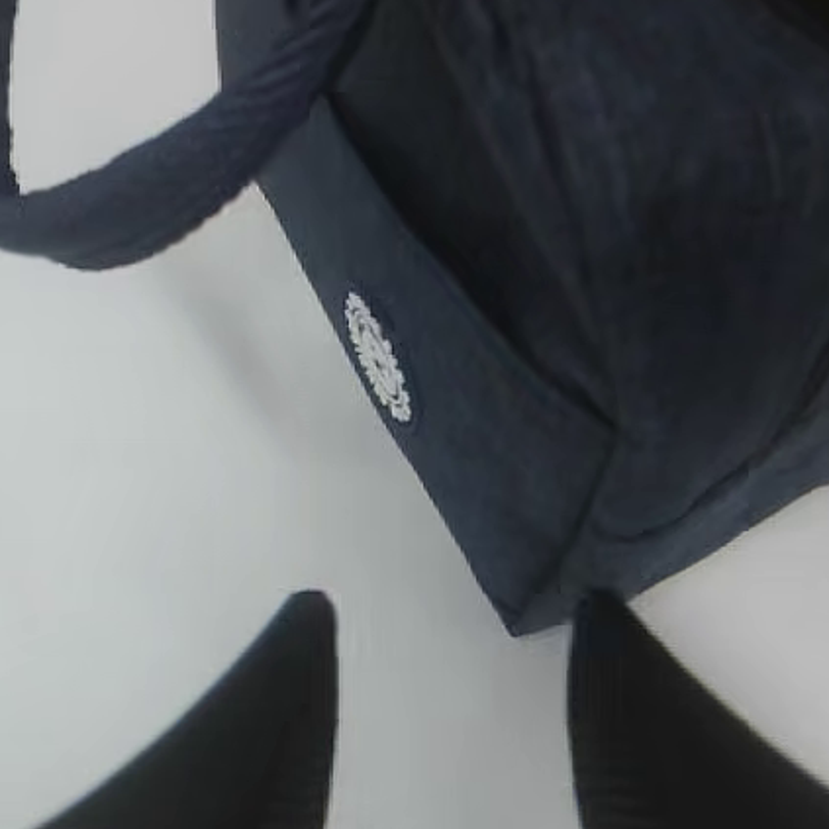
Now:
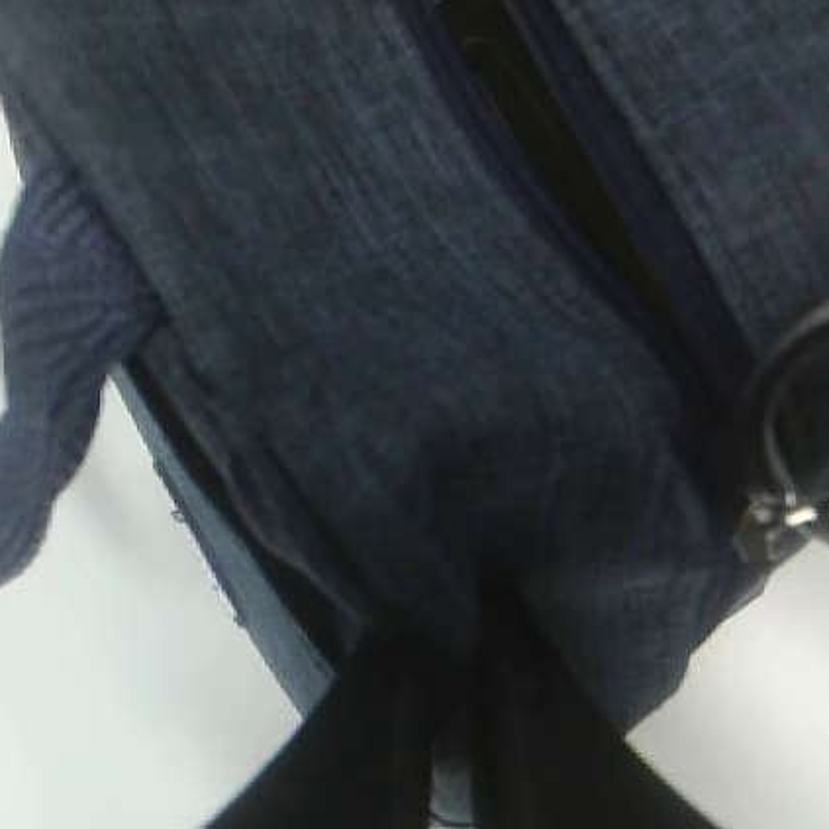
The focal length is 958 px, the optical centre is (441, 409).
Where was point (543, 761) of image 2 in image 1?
on the gripper
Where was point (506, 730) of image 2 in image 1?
on the gripper
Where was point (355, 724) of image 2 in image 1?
on the gripper
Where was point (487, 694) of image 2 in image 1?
on the gripper
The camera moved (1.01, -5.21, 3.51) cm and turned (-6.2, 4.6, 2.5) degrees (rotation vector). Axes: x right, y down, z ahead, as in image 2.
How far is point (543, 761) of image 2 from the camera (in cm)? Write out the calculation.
In image 1: it moves with the camera, so can't triangulate
Estimated depth ≈ 8.0 cm
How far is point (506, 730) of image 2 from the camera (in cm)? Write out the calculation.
In image 1: it moves with the camera, so can't triangulate
Estimated depth ≈ 8.7 cm
